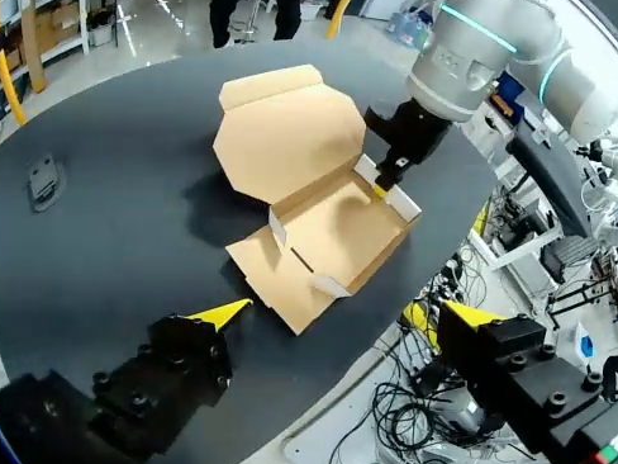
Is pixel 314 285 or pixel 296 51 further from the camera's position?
pixel 296 51

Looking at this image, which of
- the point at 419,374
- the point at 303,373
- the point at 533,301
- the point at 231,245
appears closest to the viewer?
the point at 303,373

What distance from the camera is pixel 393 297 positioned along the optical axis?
374 mm

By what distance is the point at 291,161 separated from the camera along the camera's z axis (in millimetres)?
351

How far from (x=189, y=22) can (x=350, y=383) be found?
120.81 inches

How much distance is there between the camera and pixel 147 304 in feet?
0.902

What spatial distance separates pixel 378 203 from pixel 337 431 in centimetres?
88.6

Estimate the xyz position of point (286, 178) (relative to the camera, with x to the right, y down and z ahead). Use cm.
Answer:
(-3.0, -7.0, 34.8)

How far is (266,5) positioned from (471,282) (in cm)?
341.5

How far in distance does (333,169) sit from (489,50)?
0.884 ft

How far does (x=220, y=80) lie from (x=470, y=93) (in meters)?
0.467

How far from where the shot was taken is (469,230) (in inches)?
19.21

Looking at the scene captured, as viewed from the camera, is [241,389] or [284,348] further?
[284,348]

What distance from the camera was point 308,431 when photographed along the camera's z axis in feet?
2.577

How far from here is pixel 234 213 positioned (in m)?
0.360

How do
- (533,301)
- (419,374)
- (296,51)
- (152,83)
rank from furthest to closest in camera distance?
(533,301), (419,374), (296,51), (152,83)

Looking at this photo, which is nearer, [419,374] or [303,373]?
[303,373]

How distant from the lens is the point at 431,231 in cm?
45.1

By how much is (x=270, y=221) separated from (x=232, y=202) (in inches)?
2.55

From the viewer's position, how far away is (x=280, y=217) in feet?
1.231

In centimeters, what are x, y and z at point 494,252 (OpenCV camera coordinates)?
(128.4, 17.5, 154.6)

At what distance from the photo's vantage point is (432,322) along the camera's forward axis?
1.181 metres

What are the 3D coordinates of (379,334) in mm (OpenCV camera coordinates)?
(93, 143, 343)
